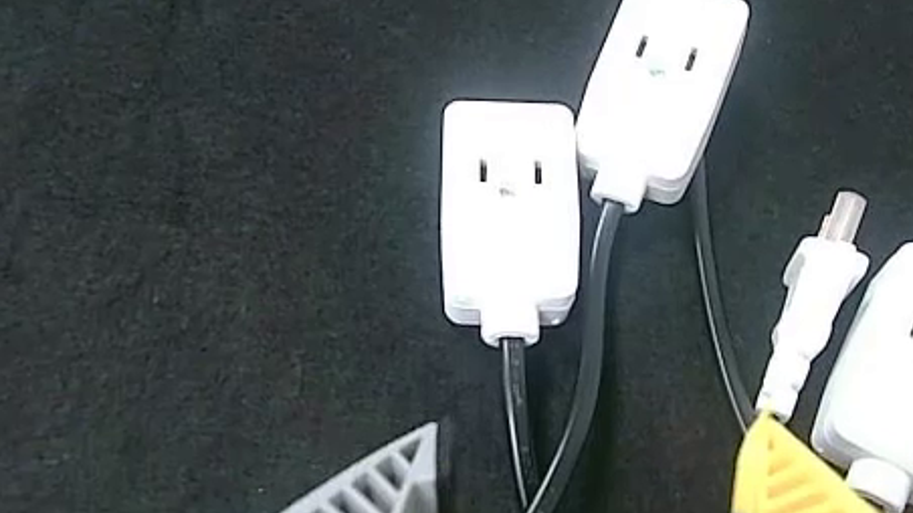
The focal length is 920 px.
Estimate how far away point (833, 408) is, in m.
0.185
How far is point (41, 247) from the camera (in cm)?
20.4
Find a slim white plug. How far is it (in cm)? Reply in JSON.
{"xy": [825, 269], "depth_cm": 19.5}
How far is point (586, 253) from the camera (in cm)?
21.1
